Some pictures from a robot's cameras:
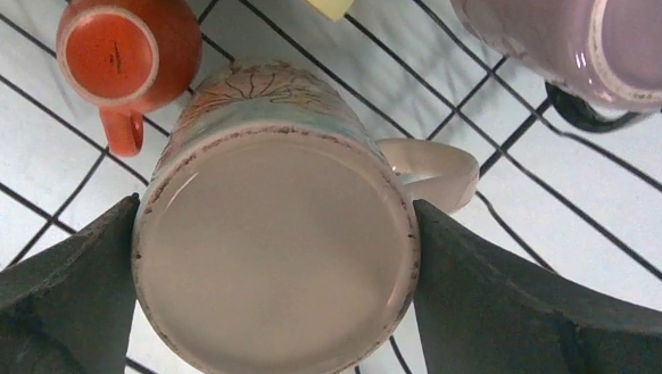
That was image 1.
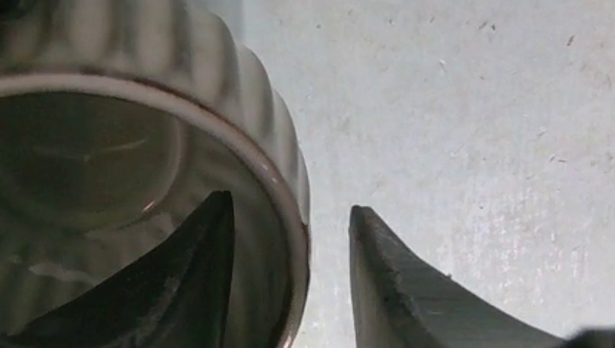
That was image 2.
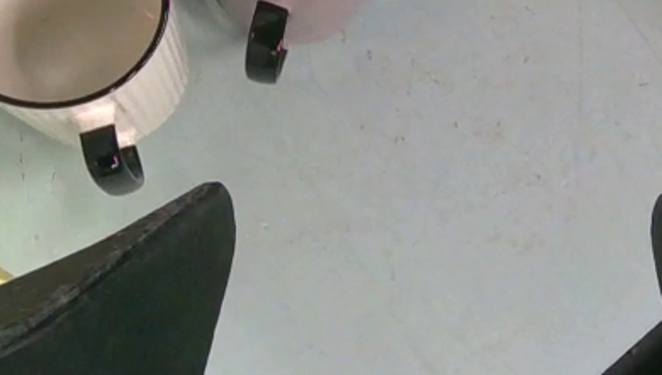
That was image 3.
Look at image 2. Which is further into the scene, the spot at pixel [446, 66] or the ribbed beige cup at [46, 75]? the spot at pixel [446, 66]
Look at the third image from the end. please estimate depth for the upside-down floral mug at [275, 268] about 4.9 inches
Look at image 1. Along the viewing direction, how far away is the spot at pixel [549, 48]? about 6.8 inches
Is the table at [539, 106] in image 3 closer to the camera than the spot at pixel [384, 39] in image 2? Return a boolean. false
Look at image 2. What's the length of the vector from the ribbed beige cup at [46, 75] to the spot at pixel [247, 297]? about 2.5 inches
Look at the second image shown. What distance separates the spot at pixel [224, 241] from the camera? about 5.2 inches
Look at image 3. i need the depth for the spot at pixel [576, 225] about 15.9 inches
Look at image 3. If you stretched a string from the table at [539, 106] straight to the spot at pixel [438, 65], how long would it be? about 2.5 inches
